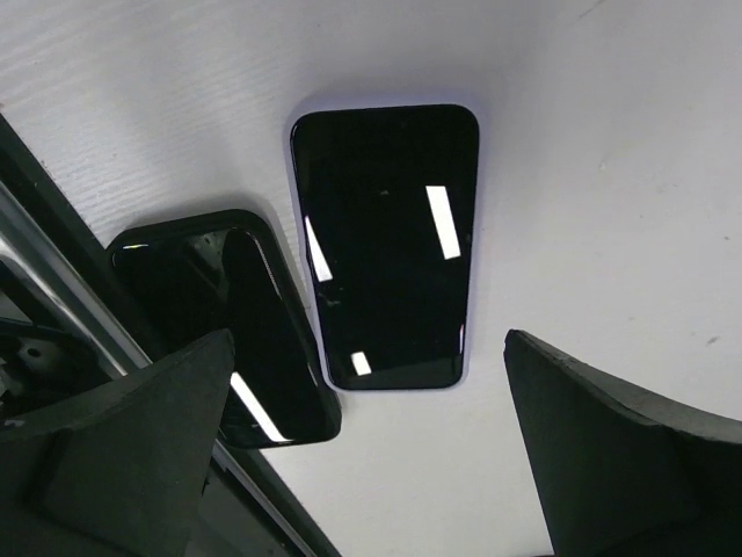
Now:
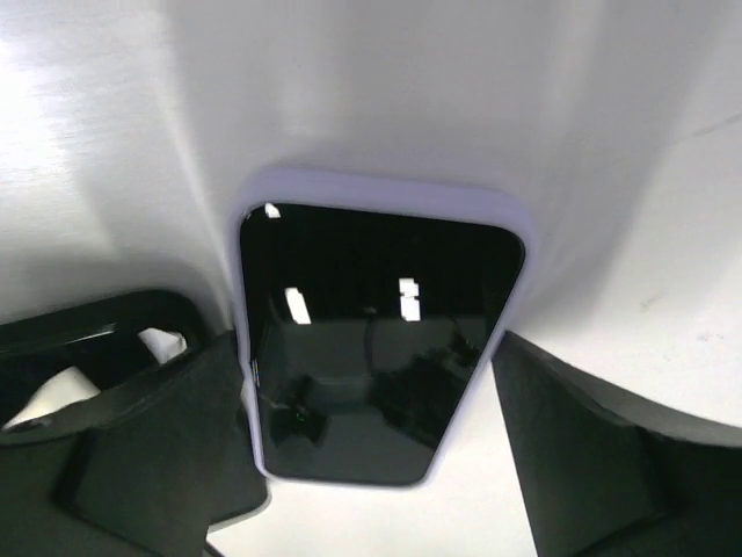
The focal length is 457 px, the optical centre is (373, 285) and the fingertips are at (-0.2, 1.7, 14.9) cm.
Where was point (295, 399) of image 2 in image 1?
[343, 292]
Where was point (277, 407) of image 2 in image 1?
[332, 304]
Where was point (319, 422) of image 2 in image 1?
[368, 318]
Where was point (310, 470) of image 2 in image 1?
[369, 381]
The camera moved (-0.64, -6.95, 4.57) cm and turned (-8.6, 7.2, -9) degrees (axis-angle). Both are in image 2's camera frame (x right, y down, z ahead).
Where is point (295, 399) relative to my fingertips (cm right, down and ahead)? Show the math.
In image 1: (343, 292)
Lens distortion: small
Corrected for the turn = (343, 292) rotated by (8.6, -7.2, 9) degrees = (289, 213)
Shift in y = 213 − 399 = -186 px
Pixels from centre = 213 − 285 = -72 px
Depth = (focal length × move down − pixels from centre × move ahead) / shift = (457 × (-6.95) − (-72) × 4.57) / (-186) = (-3176.15 − (-329.04)) / (-186) = -2847.11 / (-186) = 15.3 cm
Right of the camera = (x − centre x) × depth / focal length = (295 − 373) × 15.3 / 457 = -2.6 cm
Down from the camera = (y − centre y) × depth / focal length = (399 − 285) × 15.3 / 457 = 3.8 cm
Offset = (right, down, depth) − fingertips = (-2.6, 3.8, 15.3) − (-0.2, 1.7, 14.9) = (-2.4, 2.1, 0.4) cm
Would the fingertips close on that exact spot? maybe
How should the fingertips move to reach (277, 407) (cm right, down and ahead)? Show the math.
In image 1: (332, 304)
Lens distortion: small
Corrected for the turn = (332, 304) rotated by (8.6, -7.2, 9) degrees = (276, 224)
Shift in y = 224 − 407 = -183 px
Pixels from centre = 224 − 285 = -61 px
Depth = (focal length × move down − pixels from centre × move ahead) / shift = (457 × (-6.95) − (-61) × 4.57) / (-183) = (-3176.15 − (-278.77)) / (-183) = -2897.38 / (-183) = 15.8 cm
Right of the camera = (x − centre x) × depth / focal length = (277 − 373) × 15.8 / 457 = -3.3 cm
Down from the camera = (y − centre y) × depth / focal length = (407 − 285) × 15.8 / 457 = 4.2 cm
Offset = (right, down, depth) − fingertips = (-3.3, 4.2, 15.8) − (-0.2, 1.7, 14.9) = (-3.1, 2.5, 0.9) cm
Would the fingertips close on that exact spot? no
